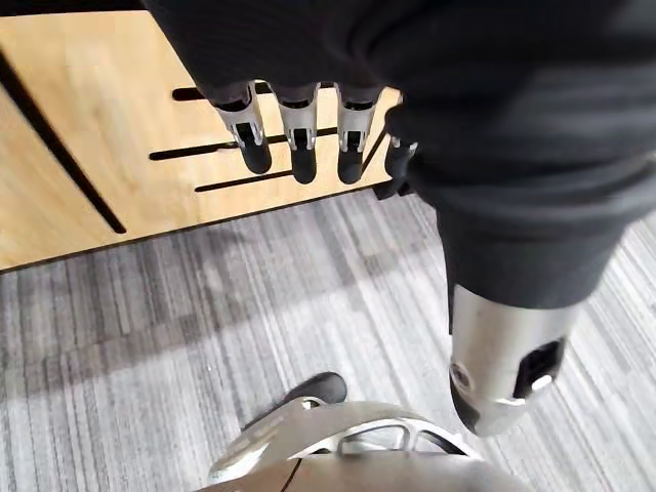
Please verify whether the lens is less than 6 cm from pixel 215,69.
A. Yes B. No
B.
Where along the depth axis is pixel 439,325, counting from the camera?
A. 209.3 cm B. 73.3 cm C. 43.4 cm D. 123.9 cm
B.
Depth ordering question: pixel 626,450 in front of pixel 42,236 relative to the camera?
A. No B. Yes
A.
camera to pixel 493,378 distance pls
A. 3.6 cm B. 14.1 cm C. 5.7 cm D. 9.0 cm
D.
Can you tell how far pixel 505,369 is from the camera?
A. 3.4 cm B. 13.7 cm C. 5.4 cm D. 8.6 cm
D.
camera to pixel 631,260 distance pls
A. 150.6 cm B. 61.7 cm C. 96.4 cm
C.
